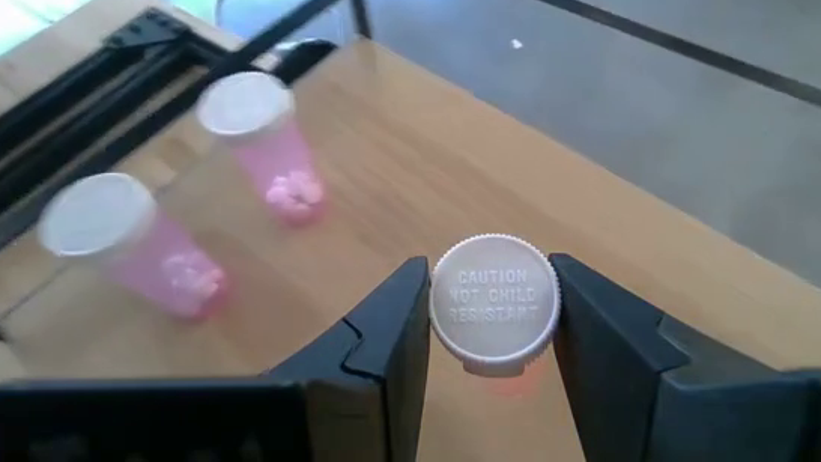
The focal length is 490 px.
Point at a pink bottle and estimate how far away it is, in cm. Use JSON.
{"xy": [104, 226], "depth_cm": 12.9}
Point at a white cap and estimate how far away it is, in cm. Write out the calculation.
Position in the image: (495, 295)
Endpoints: (446, 254), (542, 350)
Size in the image = √((542 - 446)² + (350 - 254)²) = 136 px
True size ≈ 2.5 cm
Distance = focal length × true size / size in the image = 490 × 2.5 / 136 = 9.0 cm
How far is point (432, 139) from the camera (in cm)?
21.5
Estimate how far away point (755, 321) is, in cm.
16.6
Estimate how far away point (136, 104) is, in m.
0.440
